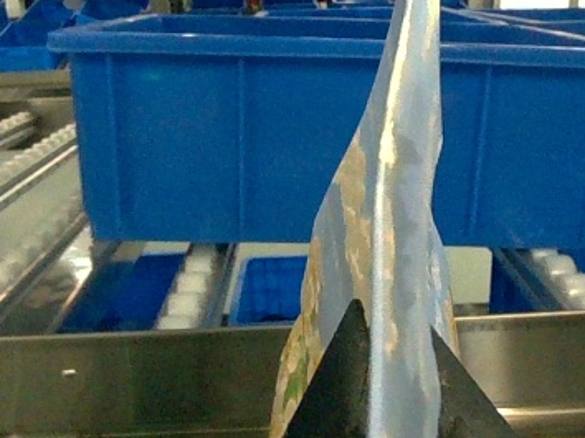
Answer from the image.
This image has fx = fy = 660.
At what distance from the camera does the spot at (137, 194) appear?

53.4 centimeters

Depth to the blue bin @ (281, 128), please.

50.9 centimeters

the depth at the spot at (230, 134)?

51.3 centimeters

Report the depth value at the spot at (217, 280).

57.0 centimeters

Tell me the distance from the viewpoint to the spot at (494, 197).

52.2 centimeters

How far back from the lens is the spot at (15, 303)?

53.7 centimeters

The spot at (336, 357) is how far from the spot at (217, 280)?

49.4 centimeters

